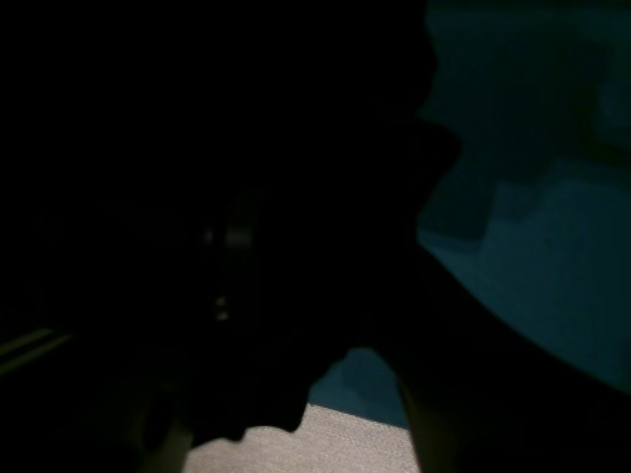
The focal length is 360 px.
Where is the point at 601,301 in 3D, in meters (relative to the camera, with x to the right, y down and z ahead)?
(0.101, 0.023, 0.130)

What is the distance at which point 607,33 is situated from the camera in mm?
119

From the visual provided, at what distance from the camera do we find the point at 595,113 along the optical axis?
123 mm

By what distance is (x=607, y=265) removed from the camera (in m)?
0.128

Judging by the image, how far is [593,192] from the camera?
12.6 cm

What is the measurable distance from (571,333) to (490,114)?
0.278 feet

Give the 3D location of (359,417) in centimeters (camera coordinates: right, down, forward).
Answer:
(1.8, 7.7, 15.4)

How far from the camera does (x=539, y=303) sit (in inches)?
5.28

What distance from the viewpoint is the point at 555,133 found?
126 millimetres

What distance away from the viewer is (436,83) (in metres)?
0.124

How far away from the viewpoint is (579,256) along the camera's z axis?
0.130 meters

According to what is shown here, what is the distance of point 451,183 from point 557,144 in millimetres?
37

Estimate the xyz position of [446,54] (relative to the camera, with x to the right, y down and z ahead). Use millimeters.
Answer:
(46, -64, 127)

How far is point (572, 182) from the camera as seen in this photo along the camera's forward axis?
0.127 meters

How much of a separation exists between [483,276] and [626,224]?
1.92 inches

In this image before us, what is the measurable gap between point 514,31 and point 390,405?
14.7cm

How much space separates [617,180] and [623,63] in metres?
0.038

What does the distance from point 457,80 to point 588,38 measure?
0.138 feet
